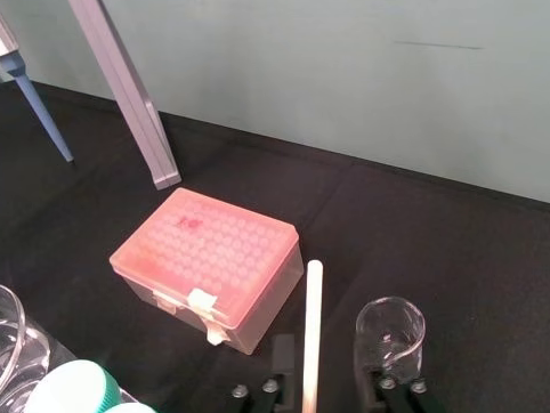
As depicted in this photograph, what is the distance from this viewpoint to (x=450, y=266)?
1.097 ft

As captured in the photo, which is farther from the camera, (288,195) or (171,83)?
(171,83)

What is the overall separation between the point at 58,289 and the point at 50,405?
23.4cm

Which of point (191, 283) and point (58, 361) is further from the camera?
point (191, 283)

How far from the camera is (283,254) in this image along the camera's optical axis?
0.31 m

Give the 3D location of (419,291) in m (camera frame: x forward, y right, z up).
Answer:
(0.326, 0.106, -0.062)

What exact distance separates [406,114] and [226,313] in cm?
54.1

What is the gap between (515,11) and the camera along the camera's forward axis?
0.52 meters

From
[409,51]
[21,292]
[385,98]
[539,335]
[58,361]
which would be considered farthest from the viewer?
[385,98]

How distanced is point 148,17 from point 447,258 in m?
0.78

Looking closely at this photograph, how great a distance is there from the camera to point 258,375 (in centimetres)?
31.0

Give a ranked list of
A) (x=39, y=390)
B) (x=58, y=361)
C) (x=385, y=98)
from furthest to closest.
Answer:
(x=385, y=98) → (x=58, y=361) → (x=39, y=390)

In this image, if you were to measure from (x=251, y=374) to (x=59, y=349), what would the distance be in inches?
4.78

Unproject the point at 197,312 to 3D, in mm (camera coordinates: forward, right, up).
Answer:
(299, -50, -69)

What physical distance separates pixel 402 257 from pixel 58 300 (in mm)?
289

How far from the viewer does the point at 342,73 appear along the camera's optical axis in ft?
2.38

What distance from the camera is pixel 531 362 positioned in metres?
0.28

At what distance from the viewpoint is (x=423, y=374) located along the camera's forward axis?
0.29 metres

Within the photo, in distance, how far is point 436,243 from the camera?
351mm

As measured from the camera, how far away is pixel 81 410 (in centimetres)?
18.5

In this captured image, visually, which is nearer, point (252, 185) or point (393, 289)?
point (393, 289)

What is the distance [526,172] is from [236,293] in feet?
1.87

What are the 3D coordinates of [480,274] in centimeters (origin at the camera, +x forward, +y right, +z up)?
(32.3, 15.1, -5.0)
